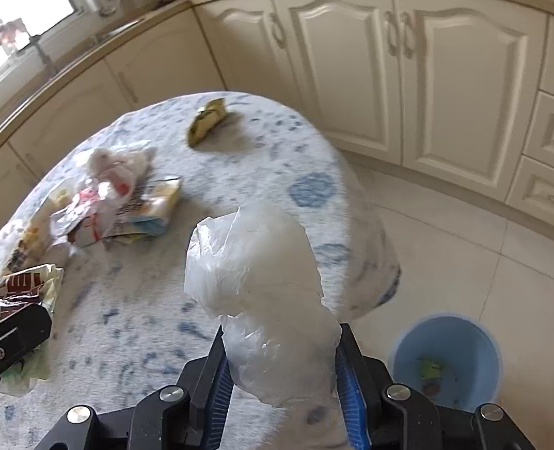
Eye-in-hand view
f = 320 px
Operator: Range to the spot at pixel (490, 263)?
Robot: around 84.1 centimeters
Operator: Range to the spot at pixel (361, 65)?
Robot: around 86.4 centimeters
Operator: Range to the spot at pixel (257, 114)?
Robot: around 34.6 centimeters
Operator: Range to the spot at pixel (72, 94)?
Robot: around 81.3 centimeters
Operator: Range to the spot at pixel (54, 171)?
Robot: around 45.0 centimeters
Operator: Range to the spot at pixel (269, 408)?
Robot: around 15.3 centimeters
